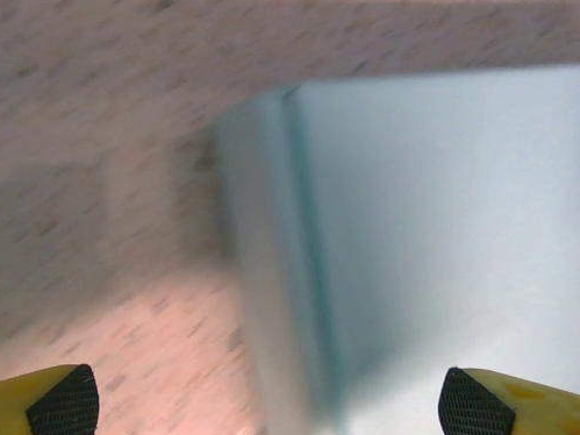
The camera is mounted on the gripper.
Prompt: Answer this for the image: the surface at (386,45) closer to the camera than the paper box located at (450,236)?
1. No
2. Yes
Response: 1

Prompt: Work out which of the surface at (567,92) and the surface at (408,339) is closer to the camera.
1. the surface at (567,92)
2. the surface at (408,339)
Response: 2

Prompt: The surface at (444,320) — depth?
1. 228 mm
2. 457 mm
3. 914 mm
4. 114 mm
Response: 4

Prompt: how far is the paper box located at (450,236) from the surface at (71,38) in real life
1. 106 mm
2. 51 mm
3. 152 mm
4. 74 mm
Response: 1

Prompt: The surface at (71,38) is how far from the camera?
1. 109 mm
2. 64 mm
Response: 1

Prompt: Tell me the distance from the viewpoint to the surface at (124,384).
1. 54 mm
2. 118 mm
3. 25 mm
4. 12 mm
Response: 2

